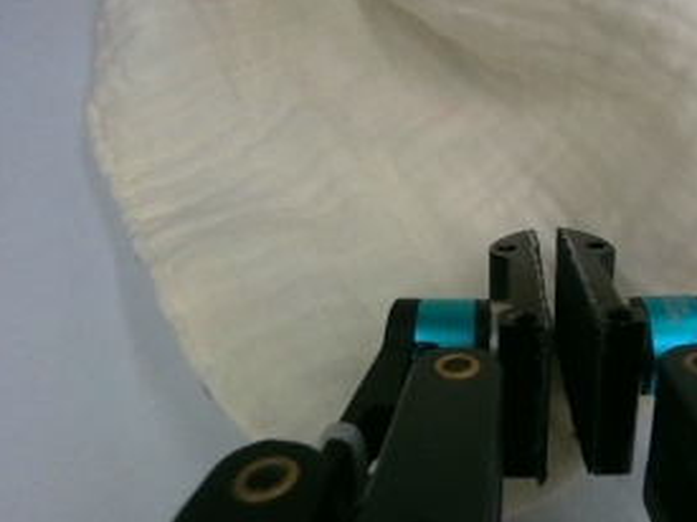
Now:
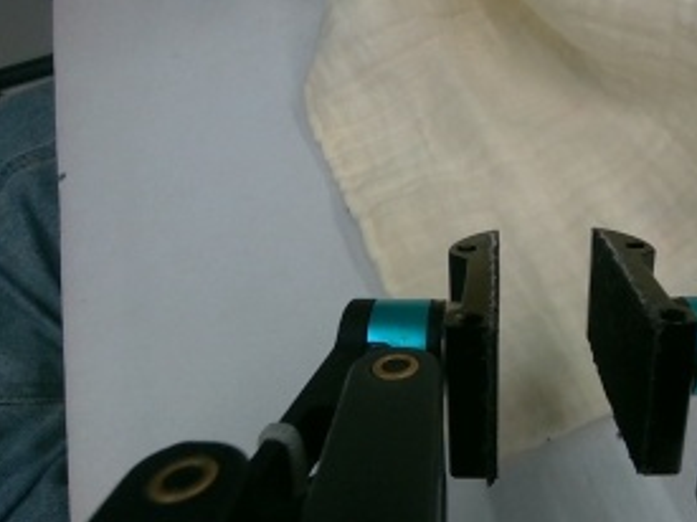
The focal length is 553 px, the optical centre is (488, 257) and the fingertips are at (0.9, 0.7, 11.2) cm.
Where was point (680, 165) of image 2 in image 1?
[577, 181]
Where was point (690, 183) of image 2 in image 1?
[588, 203]
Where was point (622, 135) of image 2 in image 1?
[506, 145]
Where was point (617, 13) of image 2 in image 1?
out of view
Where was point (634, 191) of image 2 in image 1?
[520, 213]
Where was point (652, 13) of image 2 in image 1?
out of view
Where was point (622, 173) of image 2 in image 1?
[505, 192]
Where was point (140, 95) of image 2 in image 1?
out of view
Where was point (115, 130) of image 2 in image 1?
out of view
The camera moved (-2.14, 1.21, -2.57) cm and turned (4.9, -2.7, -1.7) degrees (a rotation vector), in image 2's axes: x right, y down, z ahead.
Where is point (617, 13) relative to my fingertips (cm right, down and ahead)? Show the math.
Match in image 1: out of view, so can't triangulate
Depth ≈ 15.7 cm
Right of the camera = (x - centre x) × depth / focal length = (617 - 488) × 15.7 / 553 = 3.7 cm
Down from the camera = (y - centre y) × depth / focal length = (13 - 257) × 15.7 / 553 = -6.9 cm
Offset = (right, down, depth) - fingertips = (3.7, -6.9, 15.7) - (0.9, 0.7, 11.2) = (2.8, -7.6, 4.5) cm
Between the fingers? no
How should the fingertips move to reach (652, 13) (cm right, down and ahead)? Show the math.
Match in image 1: out of view, so can't triangulate
Depth ≈ 15.3 cm
Right of the camera = (x - centre x) × depth / focal length = (652 - 488) × 15.3 / 553 = 4.5 cm
Down from the camera = (y - centre y) × depth / focal length = (13 - 257) × 15.3 / 553 = -6.8 cm
Offset = (right, down, depth) - fingertips = (4.5, -6.8, 15.3) - (0.9, 0.7, 11.2) = (3.6, -7.5, 4.1) cm
Between the fingers? no
